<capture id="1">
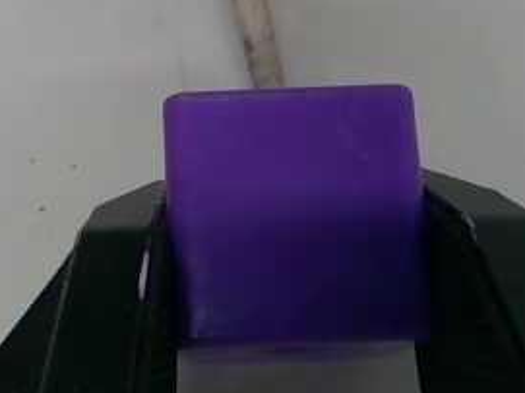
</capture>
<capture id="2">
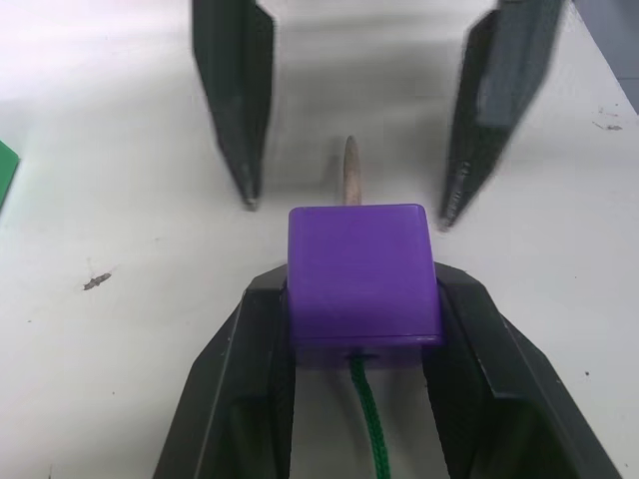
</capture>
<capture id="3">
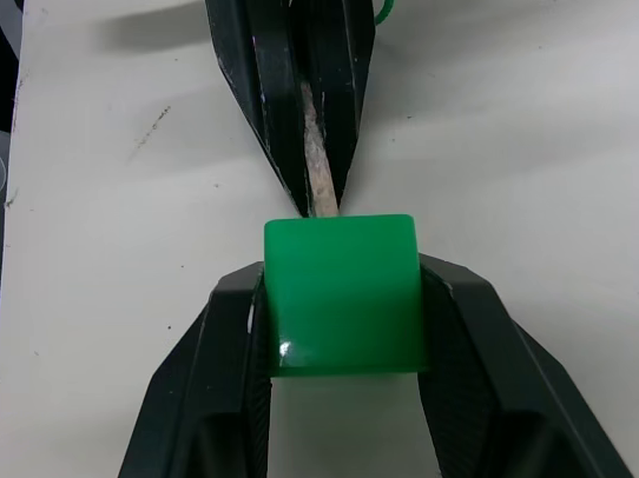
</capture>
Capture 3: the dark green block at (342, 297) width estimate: 1.0 in
